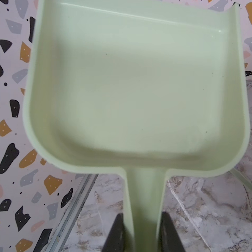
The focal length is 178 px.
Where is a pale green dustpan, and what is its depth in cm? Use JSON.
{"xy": [131, 80], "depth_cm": 12.6}
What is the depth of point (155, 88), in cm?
12.7
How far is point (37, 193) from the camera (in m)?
0.39
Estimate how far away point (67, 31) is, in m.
0.12
